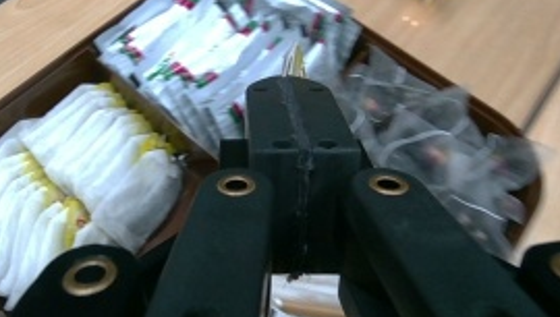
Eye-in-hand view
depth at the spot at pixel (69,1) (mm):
346
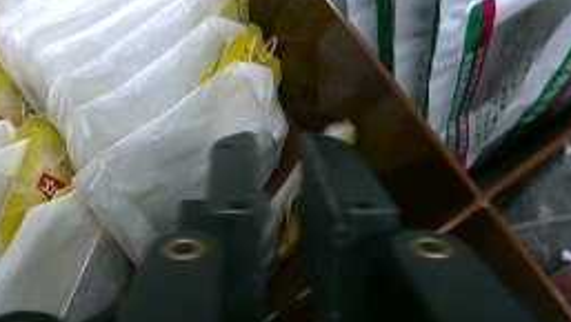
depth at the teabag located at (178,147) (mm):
112
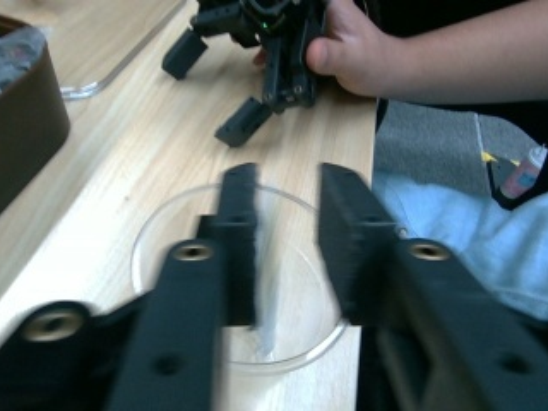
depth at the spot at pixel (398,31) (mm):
412
